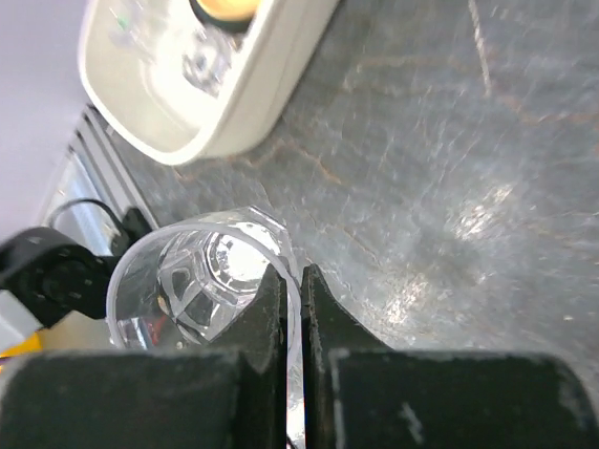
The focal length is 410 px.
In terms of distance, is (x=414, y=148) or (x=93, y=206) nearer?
(x=414, y=148)

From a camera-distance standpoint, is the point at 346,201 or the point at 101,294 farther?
the point at 101,294

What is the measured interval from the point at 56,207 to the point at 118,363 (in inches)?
28.00

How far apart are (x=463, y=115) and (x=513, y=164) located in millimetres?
45

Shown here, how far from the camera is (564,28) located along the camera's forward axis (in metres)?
0.230

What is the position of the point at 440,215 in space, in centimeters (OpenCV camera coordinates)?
(9.2, -0.6, 26.8)

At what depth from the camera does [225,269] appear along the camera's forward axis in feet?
0.591

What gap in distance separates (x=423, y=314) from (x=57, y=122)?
0.579 m

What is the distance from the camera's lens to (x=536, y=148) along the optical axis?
235 mm

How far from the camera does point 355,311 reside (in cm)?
30.2

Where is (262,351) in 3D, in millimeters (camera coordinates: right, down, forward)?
(-7, 23, 75)

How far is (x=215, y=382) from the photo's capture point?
33 mm

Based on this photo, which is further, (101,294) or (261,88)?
(101,294)

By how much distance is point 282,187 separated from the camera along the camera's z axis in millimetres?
355

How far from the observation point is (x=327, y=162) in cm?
32.7

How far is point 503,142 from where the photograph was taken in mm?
247

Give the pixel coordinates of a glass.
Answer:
(193, 274)

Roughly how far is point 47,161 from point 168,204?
0.297 m
